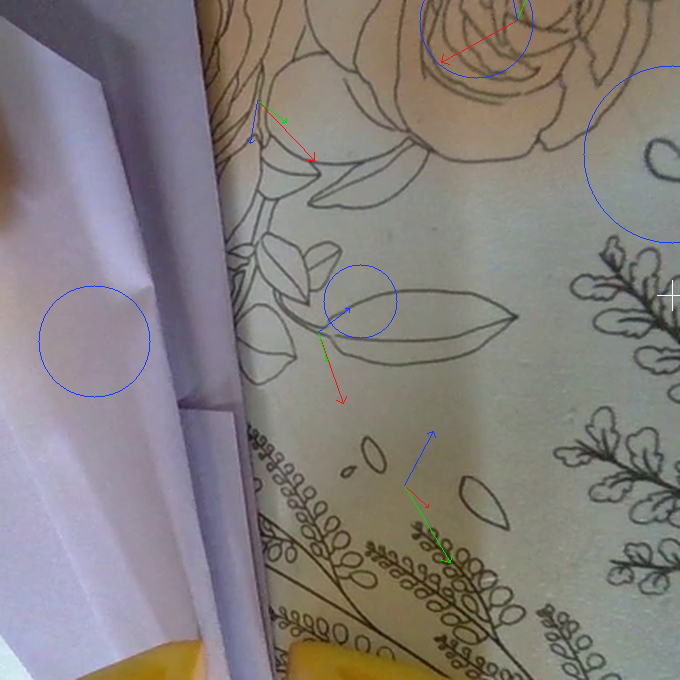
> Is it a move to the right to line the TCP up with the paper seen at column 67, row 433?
no
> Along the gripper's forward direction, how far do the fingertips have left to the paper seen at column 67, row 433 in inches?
about 0.8 inches
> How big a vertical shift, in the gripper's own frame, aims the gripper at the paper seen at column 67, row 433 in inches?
1.0 inches up
